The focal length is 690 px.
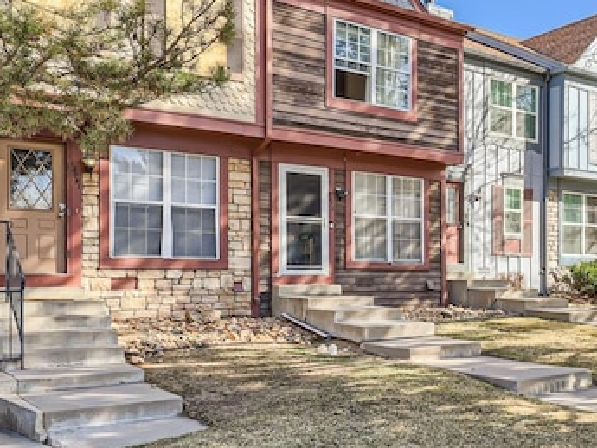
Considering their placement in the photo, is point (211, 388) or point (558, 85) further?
point (558, 85)

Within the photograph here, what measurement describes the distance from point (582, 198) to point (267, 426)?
47.7 ft

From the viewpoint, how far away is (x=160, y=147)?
34.8ft

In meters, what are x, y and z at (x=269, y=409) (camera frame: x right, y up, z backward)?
(-0.25, -1.65, -6.19)

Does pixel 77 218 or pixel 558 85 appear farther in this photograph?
pixel 558 85

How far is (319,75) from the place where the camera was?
39.1ft

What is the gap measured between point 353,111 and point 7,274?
646 centimetres

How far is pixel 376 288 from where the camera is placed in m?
12.7

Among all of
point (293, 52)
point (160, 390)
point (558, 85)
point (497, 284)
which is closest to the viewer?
point (160, 390)

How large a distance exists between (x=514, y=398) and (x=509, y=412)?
2.01 ft

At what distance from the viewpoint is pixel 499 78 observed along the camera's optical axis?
1608 cm

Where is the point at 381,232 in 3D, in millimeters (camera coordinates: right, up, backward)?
(1574, -162, -12841)

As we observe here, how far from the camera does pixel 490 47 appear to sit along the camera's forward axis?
1692 cm

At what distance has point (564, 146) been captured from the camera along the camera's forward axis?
16536 millimetres

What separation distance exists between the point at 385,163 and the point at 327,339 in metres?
4.06

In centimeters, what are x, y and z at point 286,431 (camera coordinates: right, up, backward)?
(-9, -163, -544)

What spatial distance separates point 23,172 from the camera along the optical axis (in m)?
9.81

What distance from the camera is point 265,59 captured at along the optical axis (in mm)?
11352

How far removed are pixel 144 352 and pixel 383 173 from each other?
579 centimetres

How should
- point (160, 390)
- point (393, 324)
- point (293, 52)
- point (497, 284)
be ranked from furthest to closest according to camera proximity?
point (497, 284) > point (293, 52) > point (393, 324) > point (160, 390)

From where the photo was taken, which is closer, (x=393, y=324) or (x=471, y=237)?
(x=393, y=324)

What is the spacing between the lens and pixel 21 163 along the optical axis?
981 centimetres

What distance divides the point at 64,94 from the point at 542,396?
19.6 ft
